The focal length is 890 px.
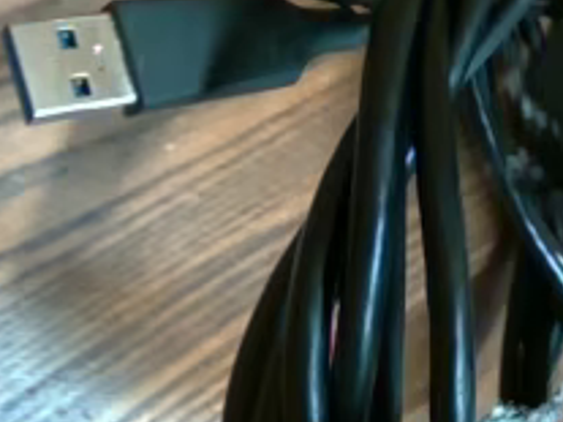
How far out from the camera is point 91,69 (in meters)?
0.126

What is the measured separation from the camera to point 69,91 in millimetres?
125

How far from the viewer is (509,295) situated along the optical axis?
201 mm

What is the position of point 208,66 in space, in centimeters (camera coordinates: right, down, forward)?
(-1.0, -2.2, 13.8)

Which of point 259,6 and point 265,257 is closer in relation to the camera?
point 259,6

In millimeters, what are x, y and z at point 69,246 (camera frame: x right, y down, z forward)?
(-31, 5, 146)

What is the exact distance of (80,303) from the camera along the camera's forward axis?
0.492ft

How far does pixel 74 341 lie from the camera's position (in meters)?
0.151

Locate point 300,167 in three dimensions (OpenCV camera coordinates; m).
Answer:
(0.004, -0.008, 0.169)

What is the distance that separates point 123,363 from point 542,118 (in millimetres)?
81

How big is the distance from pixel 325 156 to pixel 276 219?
1.5cm

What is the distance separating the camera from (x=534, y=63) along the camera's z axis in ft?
0.451

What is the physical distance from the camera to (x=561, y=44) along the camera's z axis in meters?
0.135

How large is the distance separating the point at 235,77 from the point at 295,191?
0.034 metres

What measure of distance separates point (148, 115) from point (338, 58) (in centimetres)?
3.9

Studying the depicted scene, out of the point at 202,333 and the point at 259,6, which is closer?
the point at 259,6

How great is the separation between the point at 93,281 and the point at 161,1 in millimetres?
47

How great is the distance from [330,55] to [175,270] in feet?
0.157

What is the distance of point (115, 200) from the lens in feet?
0.485

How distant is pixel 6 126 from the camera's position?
0.440 feet
